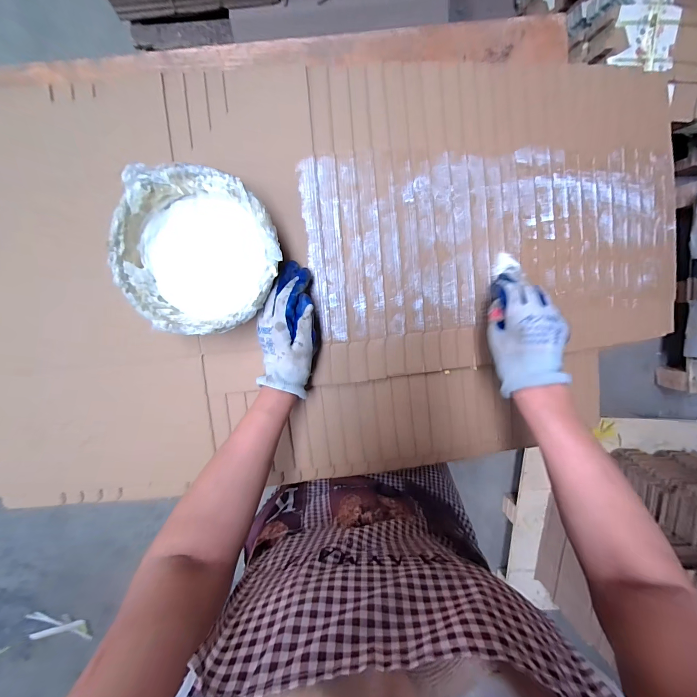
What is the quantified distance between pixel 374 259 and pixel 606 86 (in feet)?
1.493

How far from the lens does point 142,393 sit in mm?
507

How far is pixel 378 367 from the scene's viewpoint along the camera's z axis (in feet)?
1.572

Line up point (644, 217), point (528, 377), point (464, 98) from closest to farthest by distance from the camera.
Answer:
point (528, 377) → point (464, 98) → point (644, 217)

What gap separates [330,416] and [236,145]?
40.1 cm

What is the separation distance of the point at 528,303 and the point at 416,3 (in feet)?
4.280

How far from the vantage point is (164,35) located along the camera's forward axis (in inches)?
41.36

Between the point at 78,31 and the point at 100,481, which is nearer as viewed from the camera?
the point at 100,481

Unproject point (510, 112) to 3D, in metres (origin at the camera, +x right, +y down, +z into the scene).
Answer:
(0.235, -0.344, 0.470)

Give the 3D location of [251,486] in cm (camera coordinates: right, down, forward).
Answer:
(-10.9, 15.4, 36.1)

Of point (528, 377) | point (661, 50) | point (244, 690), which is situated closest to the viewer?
point (244, 690)

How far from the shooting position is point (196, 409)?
1.701 feet

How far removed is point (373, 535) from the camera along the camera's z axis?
1.027 ft

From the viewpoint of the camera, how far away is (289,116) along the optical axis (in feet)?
1.433

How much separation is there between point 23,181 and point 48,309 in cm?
25.6

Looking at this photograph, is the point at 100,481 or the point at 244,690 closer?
the point at 244,690

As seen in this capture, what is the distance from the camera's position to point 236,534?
337 millimetres

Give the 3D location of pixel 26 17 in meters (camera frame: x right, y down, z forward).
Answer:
(-1.071, -1.101, 1.075)

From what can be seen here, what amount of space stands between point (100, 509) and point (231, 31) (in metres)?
1.889

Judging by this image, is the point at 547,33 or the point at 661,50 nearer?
the point at 547,33

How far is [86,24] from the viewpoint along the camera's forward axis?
3.650 ft

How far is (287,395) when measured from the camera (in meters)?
0.412

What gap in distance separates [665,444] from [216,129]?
1.931 m
